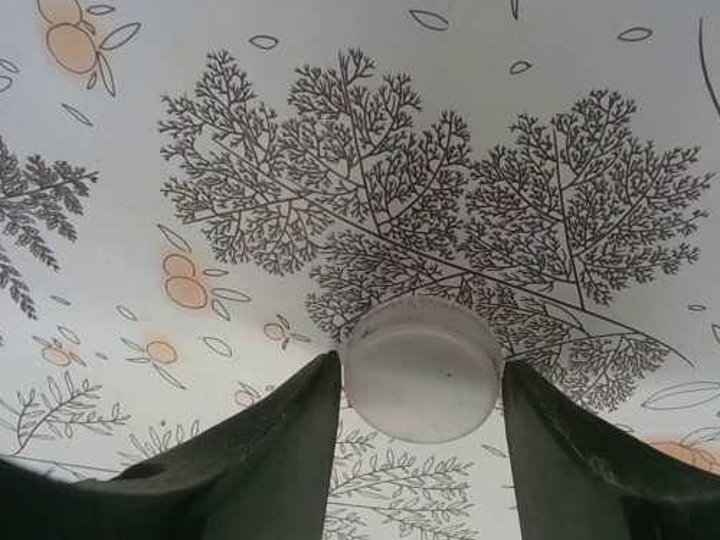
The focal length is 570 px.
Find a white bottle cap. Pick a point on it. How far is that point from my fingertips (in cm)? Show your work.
Where the fingertips would meet: pixel (420, 368), depth: about 14.9 cm
White bottle cap: pixel (422, 367), depth: about 13.5 cm
Forward = object depth - fingertip depth = 13.5 - 14.9 = -1.4 cm
Right of the fingertips: about 0.1 cm
Down from the fingertips: about -0.2 cm
Straight-line distance = sqrt(forward^2 + right^2 + down^2) = sqrt((-1.4)^2 + 0.1^2 + (-0.2)^2) = 1.4 cm
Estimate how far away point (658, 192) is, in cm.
12.0
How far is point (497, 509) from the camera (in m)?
0.181
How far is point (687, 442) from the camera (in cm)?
15.7
